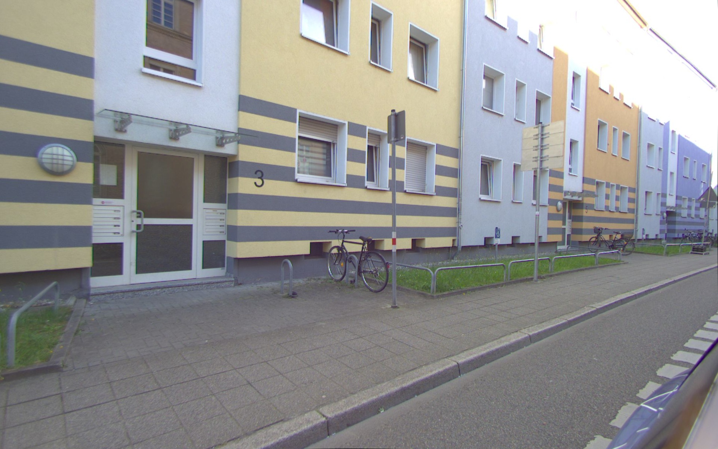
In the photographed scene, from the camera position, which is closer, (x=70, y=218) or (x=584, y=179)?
(x=70, y=218)

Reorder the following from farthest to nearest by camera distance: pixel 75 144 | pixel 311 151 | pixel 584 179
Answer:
pixel 584 179
pixel 311 151
pixel 75 144

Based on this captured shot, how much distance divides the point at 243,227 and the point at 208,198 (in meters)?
0.80

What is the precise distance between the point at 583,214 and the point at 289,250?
14882 millimetres

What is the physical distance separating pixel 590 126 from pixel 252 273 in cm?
1647

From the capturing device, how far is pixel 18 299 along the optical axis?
4.60 metres

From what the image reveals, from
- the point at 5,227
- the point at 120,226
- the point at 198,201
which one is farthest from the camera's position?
the point at 198,201

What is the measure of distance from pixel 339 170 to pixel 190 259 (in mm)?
3547

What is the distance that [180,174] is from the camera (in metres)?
7.93

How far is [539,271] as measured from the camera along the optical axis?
8.55 m

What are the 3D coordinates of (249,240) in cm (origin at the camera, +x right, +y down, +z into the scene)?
(-187, 34, 666)

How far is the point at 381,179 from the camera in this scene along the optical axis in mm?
9179

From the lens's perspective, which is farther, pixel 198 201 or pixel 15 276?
pixel 198 201

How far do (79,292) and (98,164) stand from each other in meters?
1.80

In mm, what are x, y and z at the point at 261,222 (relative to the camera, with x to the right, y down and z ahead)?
(-1706, 39, 6823)

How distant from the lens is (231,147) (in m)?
6.48

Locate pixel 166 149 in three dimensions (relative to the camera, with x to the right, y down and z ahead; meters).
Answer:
(-3.11, -1.12, 6.14)

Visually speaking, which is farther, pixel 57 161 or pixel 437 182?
pixel 437 182

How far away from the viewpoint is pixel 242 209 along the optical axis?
659 centimetres

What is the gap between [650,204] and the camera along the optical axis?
22684 millimetres

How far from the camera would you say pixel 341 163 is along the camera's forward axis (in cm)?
819

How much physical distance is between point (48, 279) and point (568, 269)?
10.9 m

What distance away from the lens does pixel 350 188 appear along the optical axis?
8222 mm
